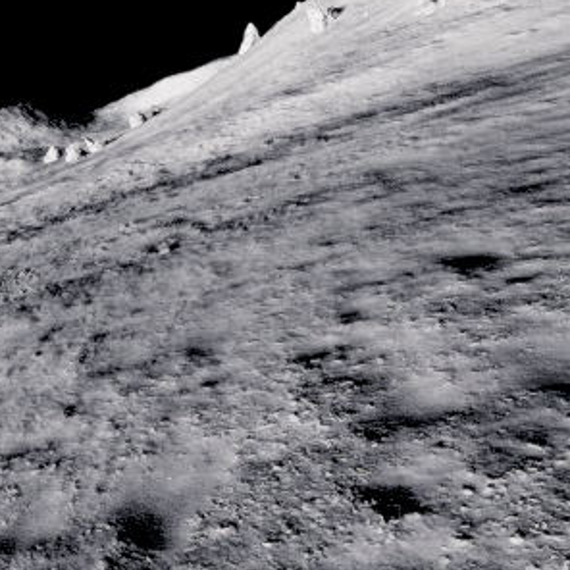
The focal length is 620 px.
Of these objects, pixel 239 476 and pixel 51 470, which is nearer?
pixel 239 476

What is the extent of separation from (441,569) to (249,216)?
48.2 feet

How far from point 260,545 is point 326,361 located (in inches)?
123

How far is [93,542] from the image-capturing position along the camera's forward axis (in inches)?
216

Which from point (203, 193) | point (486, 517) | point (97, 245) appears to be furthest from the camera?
point (203, 193)

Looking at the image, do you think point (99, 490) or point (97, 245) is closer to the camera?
point (99, 490)

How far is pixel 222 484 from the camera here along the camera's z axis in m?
5.64

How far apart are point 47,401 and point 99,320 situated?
364 centimetres

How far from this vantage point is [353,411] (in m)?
6.04

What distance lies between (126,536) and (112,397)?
11.9 ft

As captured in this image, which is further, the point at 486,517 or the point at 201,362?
the point at 201,362

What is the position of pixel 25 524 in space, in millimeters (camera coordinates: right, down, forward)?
(-2711, 2525, 6263)

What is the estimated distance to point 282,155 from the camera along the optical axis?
1094 inches

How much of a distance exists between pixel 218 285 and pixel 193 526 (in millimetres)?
7509

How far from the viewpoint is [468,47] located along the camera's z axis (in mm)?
36917

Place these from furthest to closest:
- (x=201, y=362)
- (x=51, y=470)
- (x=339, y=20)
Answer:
(x=339, y=20) → (x=201, y=362) → (x=51, y=470)

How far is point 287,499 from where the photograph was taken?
4994 mm

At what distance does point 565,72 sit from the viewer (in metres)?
21.6

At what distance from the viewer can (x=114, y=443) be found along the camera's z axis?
24.1ft

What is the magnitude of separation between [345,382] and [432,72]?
31.3 metres

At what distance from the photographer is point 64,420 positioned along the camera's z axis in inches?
339

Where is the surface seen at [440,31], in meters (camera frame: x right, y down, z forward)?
(10.40, -16.16, 44.26)

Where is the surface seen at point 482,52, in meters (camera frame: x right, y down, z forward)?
(10.29, -11.56, 34.20)
